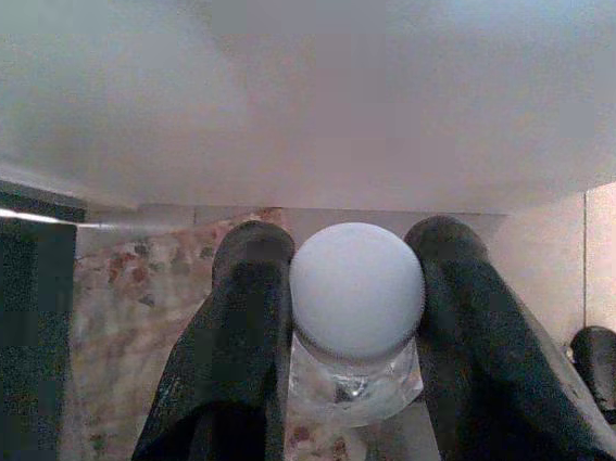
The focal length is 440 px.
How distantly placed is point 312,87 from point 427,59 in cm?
5.0

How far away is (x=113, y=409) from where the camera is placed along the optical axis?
65.6 cm

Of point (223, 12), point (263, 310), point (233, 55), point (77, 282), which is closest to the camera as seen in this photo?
point (263, 310)

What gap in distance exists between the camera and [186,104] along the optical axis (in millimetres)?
208

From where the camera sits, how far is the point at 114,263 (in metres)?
0.670

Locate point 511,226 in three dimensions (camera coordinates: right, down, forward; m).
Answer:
(0.288, -0.006, 0.617)

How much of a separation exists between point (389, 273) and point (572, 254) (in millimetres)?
635

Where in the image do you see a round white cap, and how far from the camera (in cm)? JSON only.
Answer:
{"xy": [356, 289], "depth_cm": 8.1}

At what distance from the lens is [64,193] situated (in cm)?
54.2

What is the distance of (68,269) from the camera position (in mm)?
665

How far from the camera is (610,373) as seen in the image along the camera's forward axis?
576mm

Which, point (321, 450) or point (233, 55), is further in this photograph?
point (321, 450)

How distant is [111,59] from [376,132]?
0.441 feet

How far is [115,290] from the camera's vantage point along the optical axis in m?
0.667

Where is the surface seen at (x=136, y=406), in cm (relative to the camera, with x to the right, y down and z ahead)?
(-25.1, 25.7, 65.3)

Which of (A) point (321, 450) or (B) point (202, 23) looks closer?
(B) point (202, 23)

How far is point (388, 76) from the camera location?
0.539ft

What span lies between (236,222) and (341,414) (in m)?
0.538
